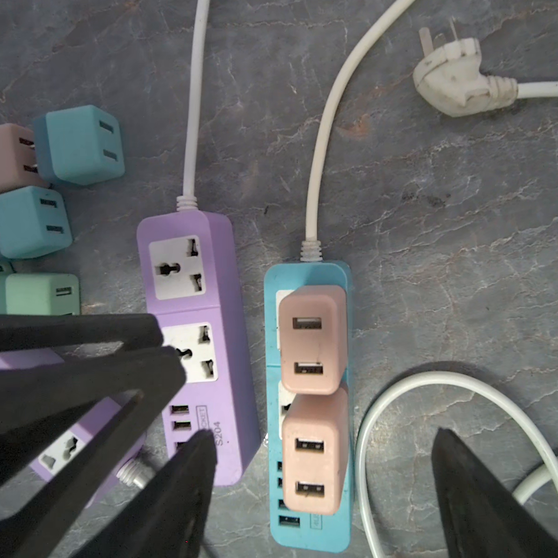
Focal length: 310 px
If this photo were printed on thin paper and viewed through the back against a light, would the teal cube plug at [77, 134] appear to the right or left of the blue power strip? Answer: Right
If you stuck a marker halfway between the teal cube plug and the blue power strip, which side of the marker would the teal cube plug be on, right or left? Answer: Left
